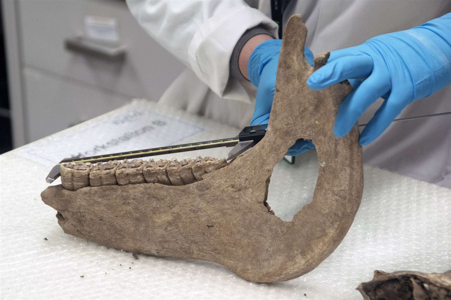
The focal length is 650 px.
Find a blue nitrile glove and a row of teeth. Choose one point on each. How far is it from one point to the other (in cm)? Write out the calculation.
Blue nitrile glove: at (267, 85), depth ≈ 73.0 cm
Row of teeth: at (137, 172), depth ≈ 67.3 cm
Offset across the image ≈ 16.7 cm
Depth offset = 73.0 - 67.3 = 5.7 cm
Distance = sqrt(offset across the image^2 + depth offset^2) = sqrt(16.7^2 + 5.7^2) = 17.6 cm
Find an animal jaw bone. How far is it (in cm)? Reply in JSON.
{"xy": [237, 190], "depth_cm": 65.0}
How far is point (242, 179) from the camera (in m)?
0.646
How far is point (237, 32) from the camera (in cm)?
80.9
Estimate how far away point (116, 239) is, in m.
0.699
